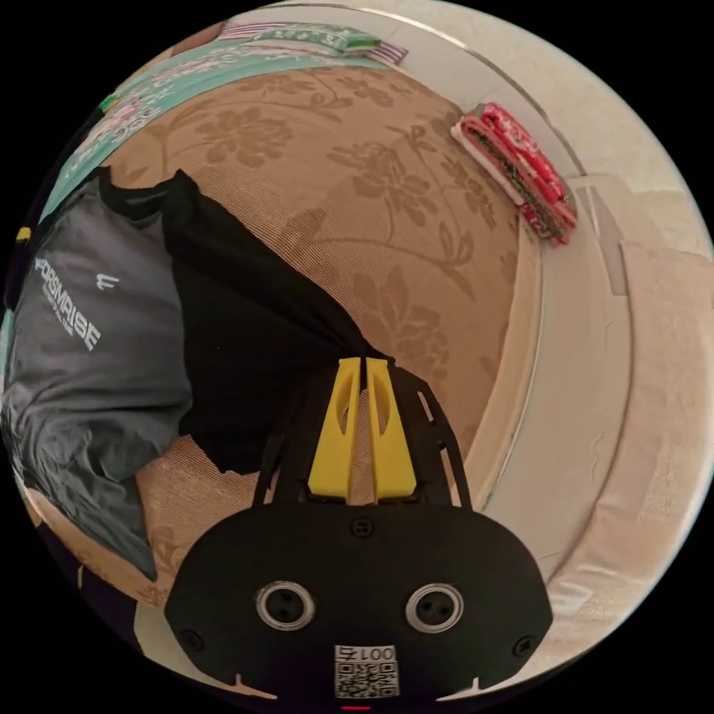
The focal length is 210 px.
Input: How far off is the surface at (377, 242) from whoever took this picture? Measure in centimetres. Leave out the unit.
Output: 25.9
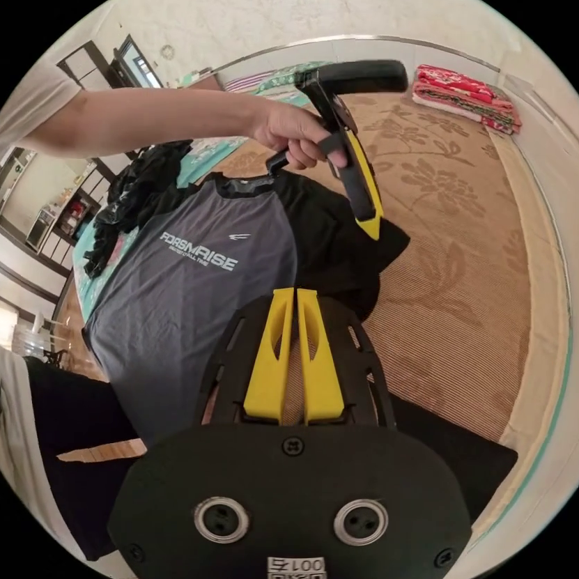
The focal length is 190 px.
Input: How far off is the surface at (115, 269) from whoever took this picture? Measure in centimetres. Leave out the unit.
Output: 47.4
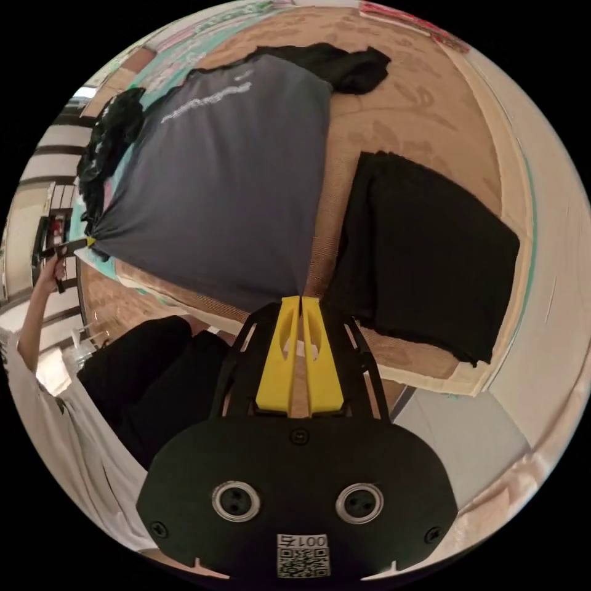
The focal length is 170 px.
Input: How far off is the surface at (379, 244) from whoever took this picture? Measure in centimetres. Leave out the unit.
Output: 24.3
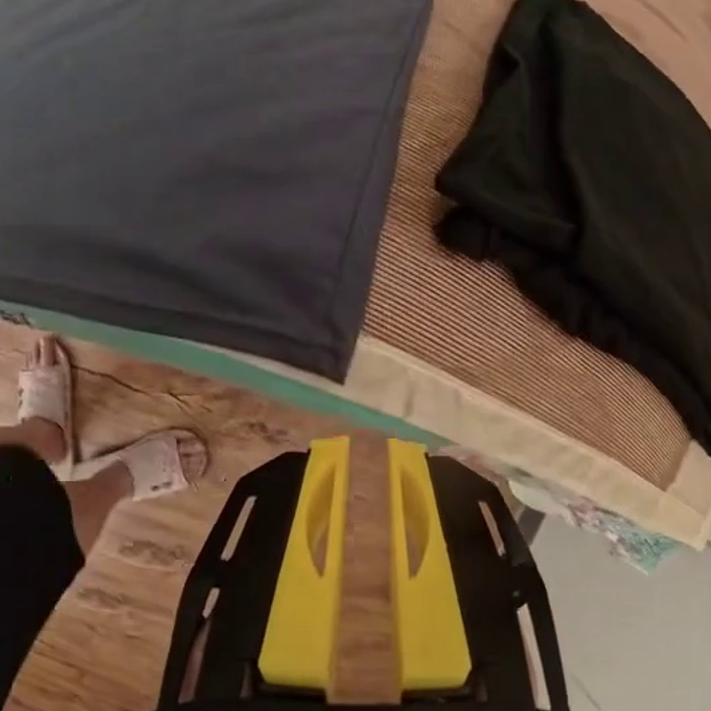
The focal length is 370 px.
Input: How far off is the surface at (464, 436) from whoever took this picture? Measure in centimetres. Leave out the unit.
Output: 25.9
